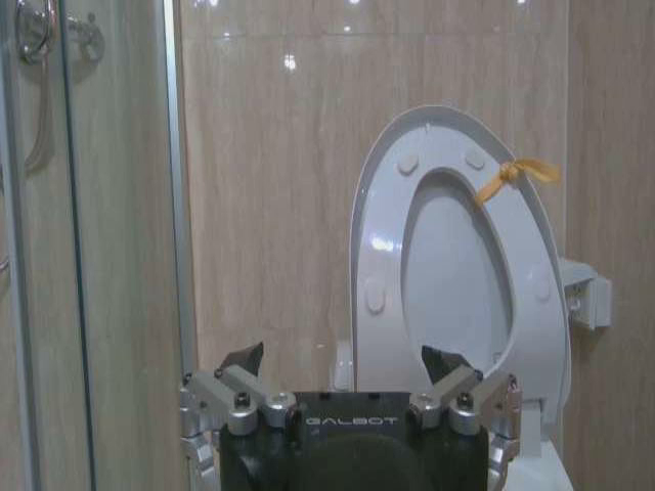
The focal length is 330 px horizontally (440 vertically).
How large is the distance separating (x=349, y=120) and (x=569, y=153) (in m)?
0.622

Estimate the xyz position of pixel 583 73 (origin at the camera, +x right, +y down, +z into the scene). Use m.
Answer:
(0.668, -0.352, 0.875)

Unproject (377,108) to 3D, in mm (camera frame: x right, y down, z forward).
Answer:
(126, -287, 899)

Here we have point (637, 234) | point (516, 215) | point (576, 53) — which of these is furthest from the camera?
point (576, 53)

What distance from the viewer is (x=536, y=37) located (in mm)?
915

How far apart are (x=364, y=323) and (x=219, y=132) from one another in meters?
0.581

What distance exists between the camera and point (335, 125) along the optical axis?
89.6 cm

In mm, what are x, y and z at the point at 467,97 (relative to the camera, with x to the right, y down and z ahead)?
(374, -314, 910)

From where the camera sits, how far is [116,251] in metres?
0.753

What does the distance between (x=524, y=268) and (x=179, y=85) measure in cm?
85.2

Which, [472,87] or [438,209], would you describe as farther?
[472,87]

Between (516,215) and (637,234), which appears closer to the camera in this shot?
(516,215)

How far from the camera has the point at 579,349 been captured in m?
0.913

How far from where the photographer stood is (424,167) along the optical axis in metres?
0.626

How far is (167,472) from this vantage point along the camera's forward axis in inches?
33.62

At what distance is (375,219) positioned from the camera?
60.4 centimetres

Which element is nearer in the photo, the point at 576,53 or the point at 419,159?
the point at 419,159

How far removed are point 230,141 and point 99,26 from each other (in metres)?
0.351

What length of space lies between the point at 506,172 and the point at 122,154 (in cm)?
85.8

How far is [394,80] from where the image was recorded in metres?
0.898

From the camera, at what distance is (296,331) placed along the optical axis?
0.925 metres

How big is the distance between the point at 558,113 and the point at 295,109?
73.3cm

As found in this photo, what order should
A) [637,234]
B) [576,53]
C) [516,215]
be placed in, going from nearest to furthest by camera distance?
[516,215], [637,234], [576,53]
